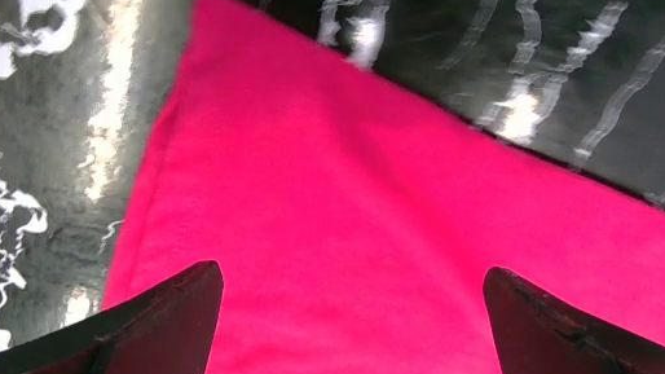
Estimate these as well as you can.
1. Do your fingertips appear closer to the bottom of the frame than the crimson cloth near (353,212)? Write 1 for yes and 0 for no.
1
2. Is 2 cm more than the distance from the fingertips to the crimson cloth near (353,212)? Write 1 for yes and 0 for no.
0
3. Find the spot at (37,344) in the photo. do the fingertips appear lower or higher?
higher
